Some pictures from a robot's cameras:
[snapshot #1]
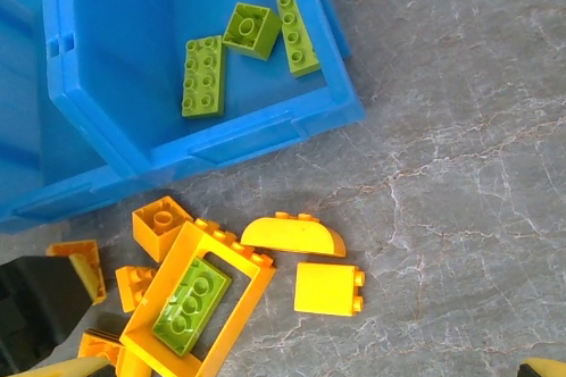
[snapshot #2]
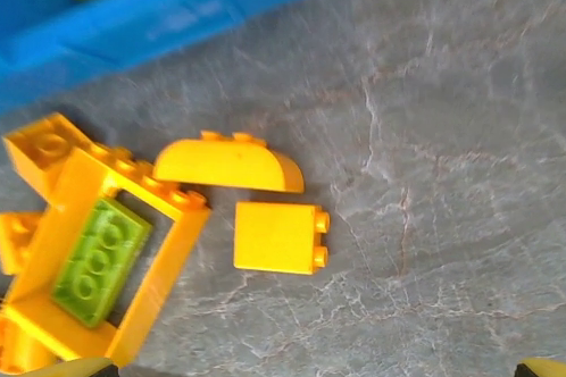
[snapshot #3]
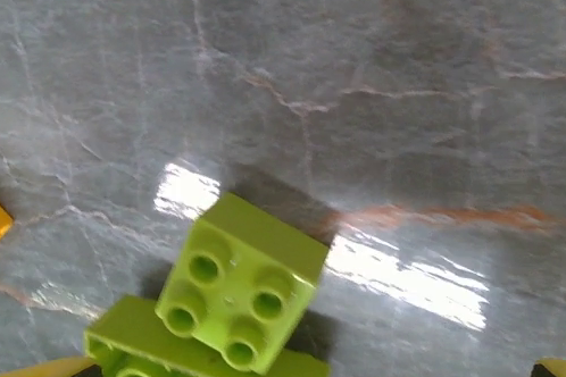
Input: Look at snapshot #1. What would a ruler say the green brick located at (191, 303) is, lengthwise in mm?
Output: 66
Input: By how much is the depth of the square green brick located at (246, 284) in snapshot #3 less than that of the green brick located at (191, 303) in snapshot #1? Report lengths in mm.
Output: 217
